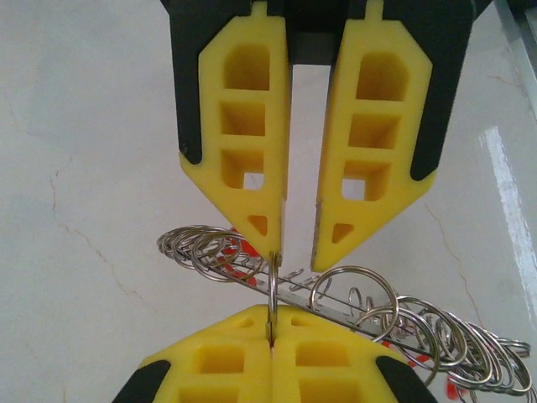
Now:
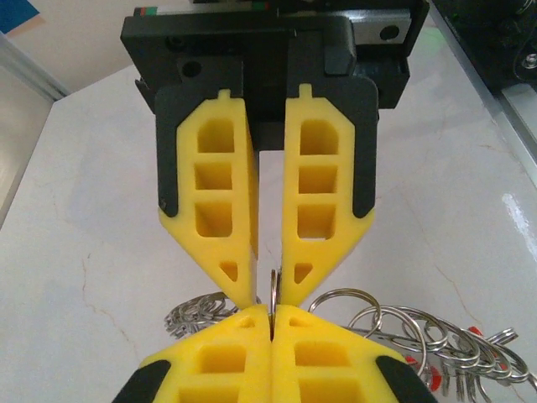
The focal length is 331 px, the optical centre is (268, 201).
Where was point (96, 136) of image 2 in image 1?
[54, 35]
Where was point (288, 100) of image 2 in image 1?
moved
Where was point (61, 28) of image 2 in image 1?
out of view
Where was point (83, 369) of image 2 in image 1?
[60, 287]
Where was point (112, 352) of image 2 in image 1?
[88, 272]
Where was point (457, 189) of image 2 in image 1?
[458, 123]
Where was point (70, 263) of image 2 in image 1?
[36, 180]
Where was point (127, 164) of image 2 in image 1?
[94, 72]
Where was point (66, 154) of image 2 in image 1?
[20, 55]
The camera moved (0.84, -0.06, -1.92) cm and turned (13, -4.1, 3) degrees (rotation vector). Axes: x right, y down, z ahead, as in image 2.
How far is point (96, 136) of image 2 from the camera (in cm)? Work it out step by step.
In image 1: (54, 35)
Lens distortion: small
Corrected for the turn = (54, 35) rotated by (-13, 4.1, -3) degrees = (95, 135)
Parallax in x = 95 - 96 = -1 px, too small to triangulate
Estimated depth ≈ 56.5 cm
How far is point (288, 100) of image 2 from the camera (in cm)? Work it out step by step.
In image 1: it moved, so can't triangulate
Estimated depth ≈ 9.5 cm
